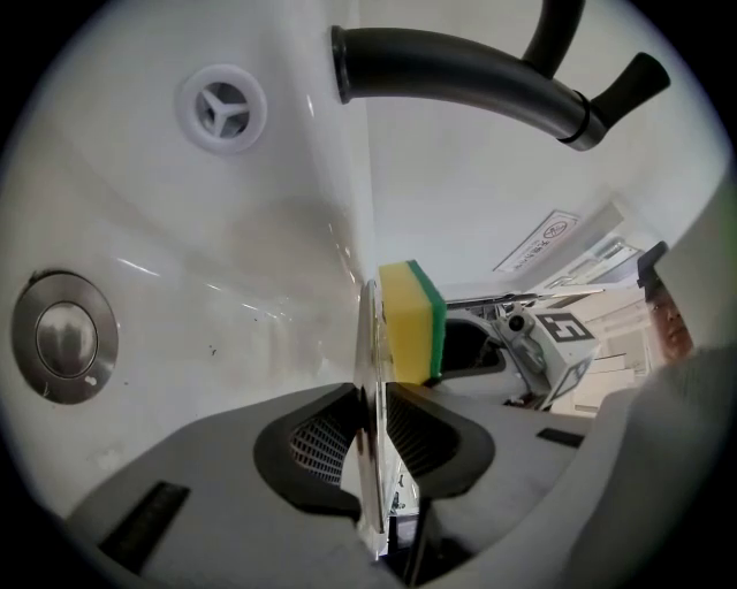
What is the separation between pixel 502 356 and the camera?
143mm

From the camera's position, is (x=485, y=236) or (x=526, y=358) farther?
(x=485, y=236)

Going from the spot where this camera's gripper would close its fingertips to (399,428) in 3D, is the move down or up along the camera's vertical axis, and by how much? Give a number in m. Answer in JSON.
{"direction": "down", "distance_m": 0.025}

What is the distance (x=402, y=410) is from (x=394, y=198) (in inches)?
9.16

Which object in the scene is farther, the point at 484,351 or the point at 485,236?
the point at 485,236

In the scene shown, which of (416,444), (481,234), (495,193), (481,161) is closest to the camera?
(416,444)

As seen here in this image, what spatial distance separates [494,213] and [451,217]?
0.08 meters

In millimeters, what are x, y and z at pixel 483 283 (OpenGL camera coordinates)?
(363, 35, -505)

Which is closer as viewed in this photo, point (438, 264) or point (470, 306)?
point (438, 264)

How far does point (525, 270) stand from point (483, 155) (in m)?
0.47

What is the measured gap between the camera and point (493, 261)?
392 mm

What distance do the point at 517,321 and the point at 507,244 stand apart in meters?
0.27

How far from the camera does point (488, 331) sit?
16.6 centimetres

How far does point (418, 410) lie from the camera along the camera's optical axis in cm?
6.8

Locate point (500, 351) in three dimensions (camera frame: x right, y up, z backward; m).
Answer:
(0.131, -0.058, -0.147)

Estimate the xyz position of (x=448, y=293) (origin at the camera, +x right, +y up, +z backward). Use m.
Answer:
(0.253, 0.001, -0.537)

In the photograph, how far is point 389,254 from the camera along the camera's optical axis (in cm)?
33.7

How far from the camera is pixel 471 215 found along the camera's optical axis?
24.8 cm

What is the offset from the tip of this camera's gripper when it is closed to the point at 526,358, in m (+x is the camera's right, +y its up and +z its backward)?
(0.145, -0.010, -0.021)

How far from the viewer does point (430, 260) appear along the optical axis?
1.208 feet

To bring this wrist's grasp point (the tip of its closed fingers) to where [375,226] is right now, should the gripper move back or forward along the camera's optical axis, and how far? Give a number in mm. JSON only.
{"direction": "forward", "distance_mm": 151}

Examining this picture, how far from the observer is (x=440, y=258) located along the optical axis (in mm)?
362

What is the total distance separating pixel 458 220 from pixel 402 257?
0.426 feet

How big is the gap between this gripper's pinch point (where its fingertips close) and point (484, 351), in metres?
0.12

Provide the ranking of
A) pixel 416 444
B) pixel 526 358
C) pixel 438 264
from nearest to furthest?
pixel 416 444 < pixel 526 358 < pixel 438 264

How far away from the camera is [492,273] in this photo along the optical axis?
0.45 meters

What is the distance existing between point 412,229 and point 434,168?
109 mm
